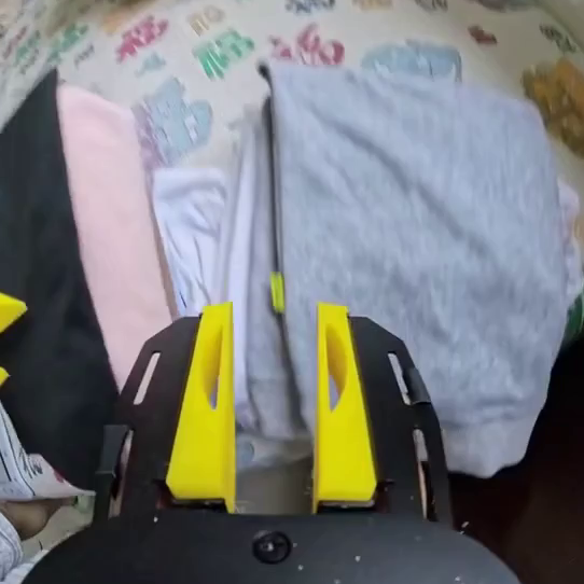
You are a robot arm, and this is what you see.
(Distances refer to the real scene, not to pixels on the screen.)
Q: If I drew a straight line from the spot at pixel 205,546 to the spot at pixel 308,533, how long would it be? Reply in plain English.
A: The direct distance between the spot at pixel 205,546 and the spot at pixel 308,533 works out to 1.9 centimeters.
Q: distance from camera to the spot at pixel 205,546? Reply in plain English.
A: The camera is separated from the spot at pixel 205,546 by 4.1 centimeters.
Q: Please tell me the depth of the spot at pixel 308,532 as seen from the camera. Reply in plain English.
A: Looking through the camera, the spot at pixel 308,532 is about 4.4 centimeters away.
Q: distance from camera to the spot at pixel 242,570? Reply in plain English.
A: The spot at pixel 242,570 appears at a camera distance of 3.8 centimeters.
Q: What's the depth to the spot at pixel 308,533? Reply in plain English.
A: From the viewpoint of this photo, the spot at pixel 308,533 is 4.4 centimeters away.
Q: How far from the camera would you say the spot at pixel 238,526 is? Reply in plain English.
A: The range from the camera to the spot at pixel 238,526 is 4.5 centimeters.
